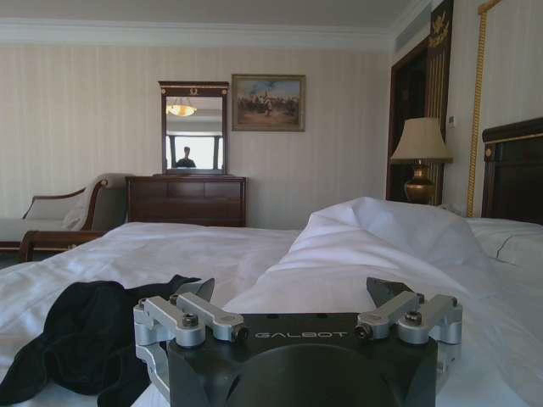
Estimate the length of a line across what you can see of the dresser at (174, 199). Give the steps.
Physical size: about 111.1 cm
Edges: (128, 198), (245, 201)
Size in pixels = sqrt((245 - 128)^2 + (201 - 198)^2) = 117 px
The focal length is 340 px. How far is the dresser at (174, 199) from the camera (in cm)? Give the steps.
Depth = focal length * physical size / size in pixels = 340 * 111.1 / 117 = 322.9 cm
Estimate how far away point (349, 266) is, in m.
0.277
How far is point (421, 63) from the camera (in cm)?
307.6
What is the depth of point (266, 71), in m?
3.553
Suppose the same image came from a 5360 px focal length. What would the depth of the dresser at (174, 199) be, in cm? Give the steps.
Depth = focal length * physical size / size in pixels = 5360 * 111.1 / 117 = 5089.7 cm
